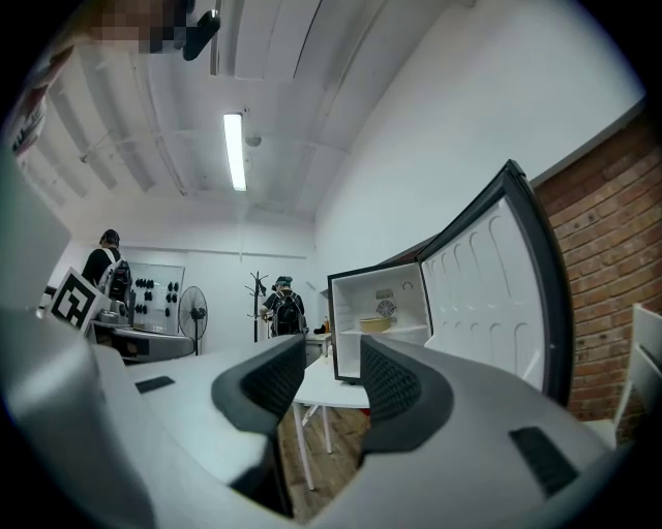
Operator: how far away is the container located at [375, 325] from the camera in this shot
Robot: approximately 0.56m
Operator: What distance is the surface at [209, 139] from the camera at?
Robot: approximately 1.48m
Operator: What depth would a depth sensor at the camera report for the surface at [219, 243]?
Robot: approximately 2.49m
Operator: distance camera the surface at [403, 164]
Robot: approximately 1.00m
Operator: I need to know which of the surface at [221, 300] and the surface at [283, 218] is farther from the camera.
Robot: the surface at [283, 218]
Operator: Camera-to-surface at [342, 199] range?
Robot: approximately 2.02m
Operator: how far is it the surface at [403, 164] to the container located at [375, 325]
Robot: approximately 1.13m
